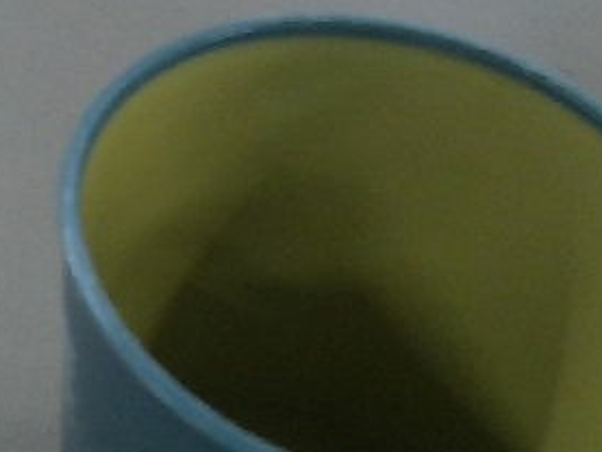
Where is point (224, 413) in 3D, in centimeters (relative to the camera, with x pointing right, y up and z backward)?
(-1.5, -3.8, -20.5)

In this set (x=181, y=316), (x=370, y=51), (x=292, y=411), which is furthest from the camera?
(x=292, y=411)

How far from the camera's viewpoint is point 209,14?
12.66 inches

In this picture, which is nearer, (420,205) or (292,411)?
(420,205)

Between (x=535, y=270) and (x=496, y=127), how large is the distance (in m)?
0.023

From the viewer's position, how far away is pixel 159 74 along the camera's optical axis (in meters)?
0.141

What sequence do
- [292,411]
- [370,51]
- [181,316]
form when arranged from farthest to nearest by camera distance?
[292,411]
[181,316]
[370,51]

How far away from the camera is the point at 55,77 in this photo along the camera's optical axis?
28.5 cm

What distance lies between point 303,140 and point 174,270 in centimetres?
3.2

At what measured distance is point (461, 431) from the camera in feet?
0.605

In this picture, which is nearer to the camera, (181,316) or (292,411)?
(181,316)

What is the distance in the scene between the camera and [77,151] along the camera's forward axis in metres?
0.127

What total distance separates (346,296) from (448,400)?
26mm

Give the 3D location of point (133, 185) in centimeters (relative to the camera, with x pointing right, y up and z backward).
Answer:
(-2.5, 0.6, -14.9)

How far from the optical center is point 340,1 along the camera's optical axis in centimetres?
34.0

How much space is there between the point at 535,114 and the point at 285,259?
0.050 metres

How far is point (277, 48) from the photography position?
152 mm

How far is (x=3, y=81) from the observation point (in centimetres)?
27.9

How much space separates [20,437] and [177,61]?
0.097m

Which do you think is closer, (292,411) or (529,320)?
(529,320)

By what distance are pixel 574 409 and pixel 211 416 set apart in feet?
0.242

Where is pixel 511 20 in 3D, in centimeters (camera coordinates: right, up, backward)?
(6.7, 6.6, -35.0)

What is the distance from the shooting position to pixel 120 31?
30.6 cm
